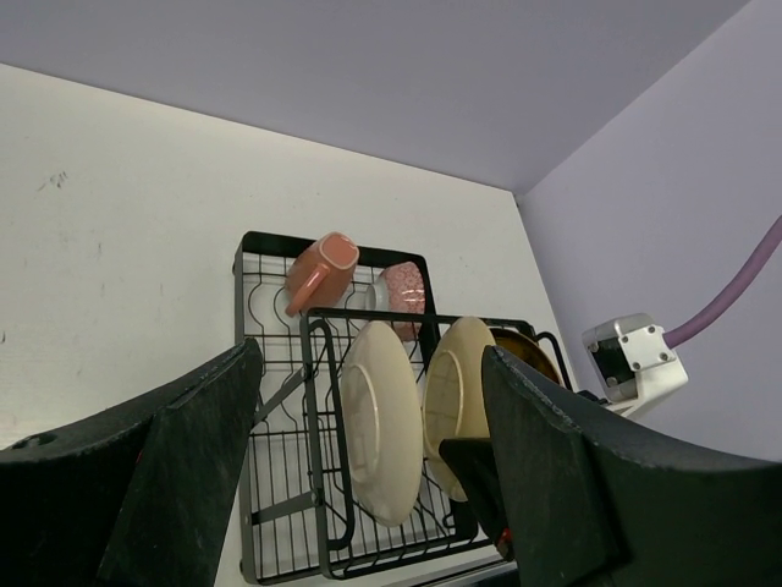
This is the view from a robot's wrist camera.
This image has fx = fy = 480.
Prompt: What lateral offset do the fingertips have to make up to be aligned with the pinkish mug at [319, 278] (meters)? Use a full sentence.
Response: The left/right gap between the gripper fingers and the pinkish mug at [319, 278] measures 0.084 m left.

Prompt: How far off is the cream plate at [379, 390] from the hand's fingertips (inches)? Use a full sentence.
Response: The gap between the jaw tips and the cream plate at [379, 390] is about 7.1 in.

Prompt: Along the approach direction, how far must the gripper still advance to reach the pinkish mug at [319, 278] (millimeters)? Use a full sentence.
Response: Along the gripper's pointing direction, the pinkish mug at [319, 278] lies ahead of the fingertips by 310 mm.

